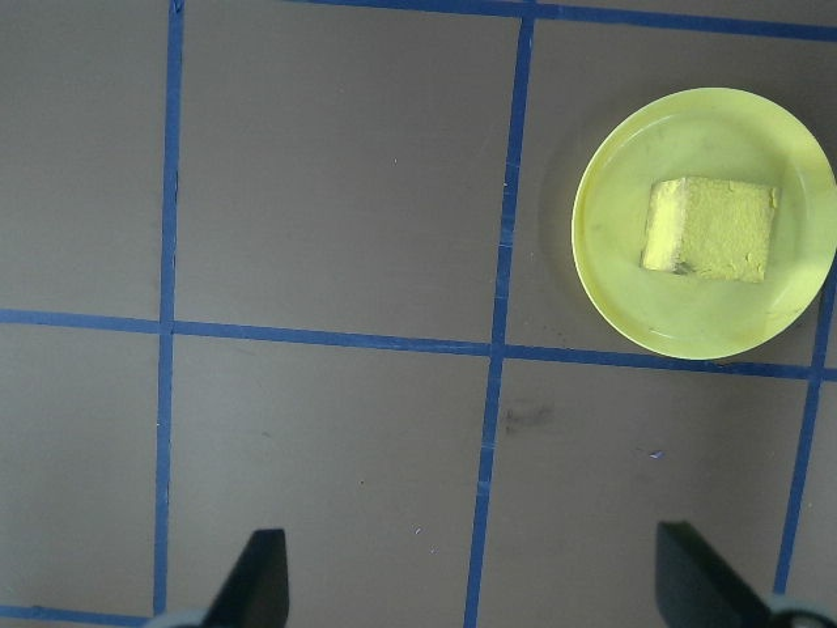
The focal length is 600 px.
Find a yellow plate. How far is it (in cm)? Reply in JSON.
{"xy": [710, 131], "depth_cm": 42.0}
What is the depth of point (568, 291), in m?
0.44
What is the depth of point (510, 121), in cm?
42.3
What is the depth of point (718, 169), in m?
0.42
